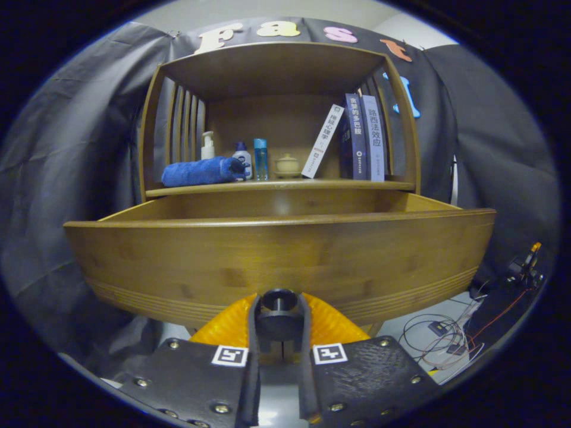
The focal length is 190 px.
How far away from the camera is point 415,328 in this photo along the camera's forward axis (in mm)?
351

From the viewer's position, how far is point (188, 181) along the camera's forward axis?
364mm

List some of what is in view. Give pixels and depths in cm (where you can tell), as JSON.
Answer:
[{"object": "small lidded pot", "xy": [286, 164], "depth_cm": 54.5}, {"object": "white pump bottle", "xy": [207, 144], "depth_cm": 53.2}, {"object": "drawer", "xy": [276, 205], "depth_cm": 40.8}, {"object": "rolled blue towel", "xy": [201, 171], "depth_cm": 35.9}, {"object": "dark round knob", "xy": [278, 304]}, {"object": "slim light blue bottle", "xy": [260, 159], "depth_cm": 56.2}]

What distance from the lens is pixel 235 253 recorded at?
0.140 metres

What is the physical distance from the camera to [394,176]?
38.8cm

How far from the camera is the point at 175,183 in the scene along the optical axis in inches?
14.40

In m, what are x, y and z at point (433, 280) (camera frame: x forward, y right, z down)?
(0.151, 0.158, 0.078)

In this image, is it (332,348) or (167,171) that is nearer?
(332,348)

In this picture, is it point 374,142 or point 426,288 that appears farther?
point 374,142

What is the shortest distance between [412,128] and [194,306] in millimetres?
458

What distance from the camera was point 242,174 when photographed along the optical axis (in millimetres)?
474

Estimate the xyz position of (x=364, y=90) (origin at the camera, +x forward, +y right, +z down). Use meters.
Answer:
(0.441, 0.245, -0.439)

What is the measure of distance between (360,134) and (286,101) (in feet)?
1.151

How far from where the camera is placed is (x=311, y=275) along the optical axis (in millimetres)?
144

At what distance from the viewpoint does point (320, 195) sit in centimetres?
40.5

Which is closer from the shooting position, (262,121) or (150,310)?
(150,310)

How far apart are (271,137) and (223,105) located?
0.240m
